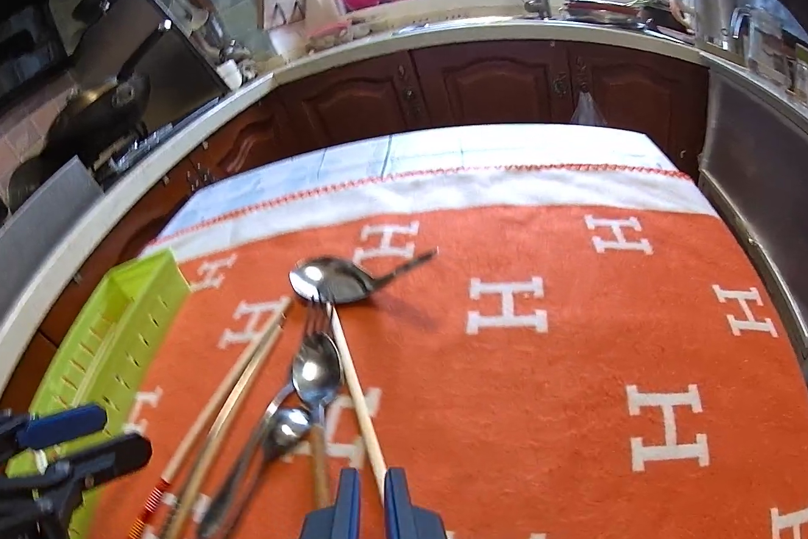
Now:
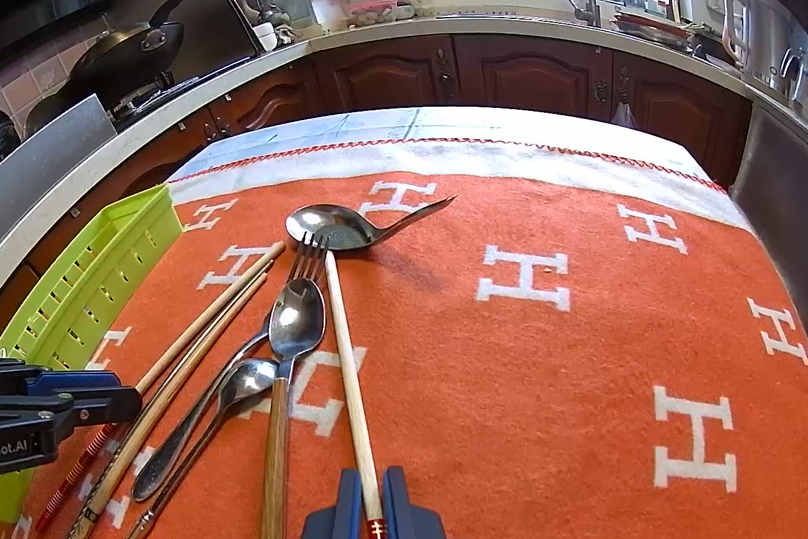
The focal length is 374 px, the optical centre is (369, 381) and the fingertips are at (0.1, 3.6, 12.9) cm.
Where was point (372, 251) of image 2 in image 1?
[372, 299]
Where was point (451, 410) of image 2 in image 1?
[458, 431]
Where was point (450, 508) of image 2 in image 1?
[467, 511]
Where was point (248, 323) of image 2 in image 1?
[274, 376]
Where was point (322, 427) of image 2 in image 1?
[353, 460]
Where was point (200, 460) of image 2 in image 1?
[256, 501]
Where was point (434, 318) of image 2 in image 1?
[434, 355]
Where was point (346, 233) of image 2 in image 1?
[346, 284]
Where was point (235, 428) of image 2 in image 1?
[282, 471]
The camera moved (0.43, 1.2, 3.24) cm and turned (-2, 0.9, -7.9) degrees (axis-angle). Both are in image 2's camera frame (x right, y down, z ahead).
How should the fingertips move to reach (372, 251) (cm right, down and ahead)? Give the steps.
In image 1: (372, 299)
Lens distortion: too large to triangulate
Estimated depth: about 20.3 cm
Right of the camera: about 0.2 cm
Down from the camera: about -7.4 cm
From the fingertips = (right, down, depth) - fingertips = (0.2, -7.4, 20.3) - (0.1, 3.6, 12.9) = (0.1, -11.0, 7.4) cm
Between the fingers? no
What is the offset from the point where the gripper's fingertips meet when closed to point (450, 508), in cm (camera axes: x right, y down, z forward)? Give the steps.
In image 1: (467, 511)
Lens distortion: small
Without the rotation = (467, 511) rotated by (2, -0.9, 7.9) degrees = (442, 508)
Shift in x = 442 - 450 = -8 px, too small to triangulate
Estimated depth: about 12.0 cm
Right of the camera: about 2.7 cm
Down from the camera: about 4.3 cm
From the fingertips = (right, down, depth) - fingertips = (2.7, 4.3, 12.0) - (0.1, 3.6, 12.9) = (2.6, 0.7, -0.9) cm
Between the fingers? maybe
